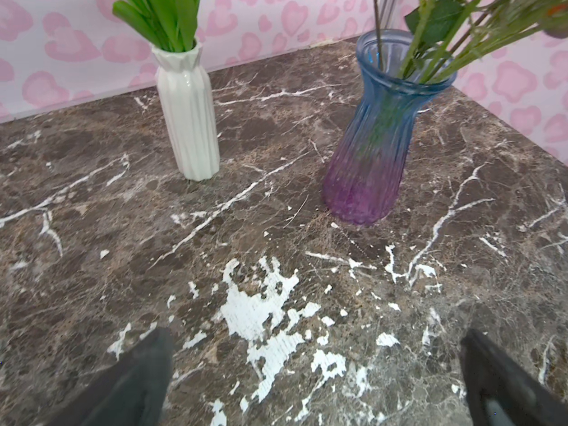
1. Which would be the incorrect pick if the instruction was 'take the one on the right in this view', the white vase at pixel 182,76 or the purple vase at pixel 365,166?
the white vase
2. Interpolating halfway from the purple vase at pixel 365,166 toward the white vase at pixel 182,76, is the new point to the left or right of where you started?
left
